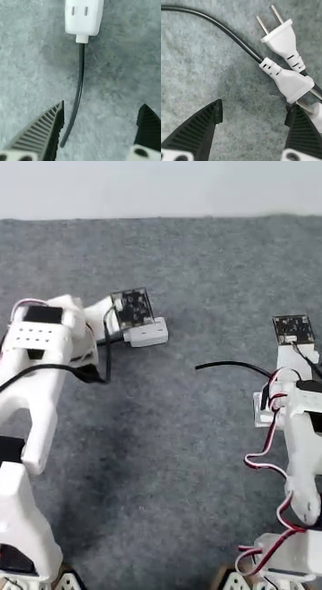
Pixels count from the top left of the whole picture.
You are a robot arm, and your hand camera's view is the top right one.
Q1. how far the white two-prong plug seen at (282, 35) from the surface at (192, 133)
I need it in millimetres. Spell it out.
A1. Ninety-three millimetres

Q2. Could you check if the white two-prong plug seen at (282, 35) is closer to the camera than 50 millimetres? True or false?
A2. False

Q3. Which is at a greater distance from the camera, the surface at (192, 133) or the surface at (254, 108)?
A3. The surface at (254, 108)

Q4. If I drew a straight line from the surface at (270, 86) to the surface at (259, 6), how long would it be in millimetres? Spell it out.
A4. Sixty-five millimetres

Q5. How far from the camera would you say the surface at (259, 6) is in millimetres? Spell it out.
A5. One hundred twenty millimetres

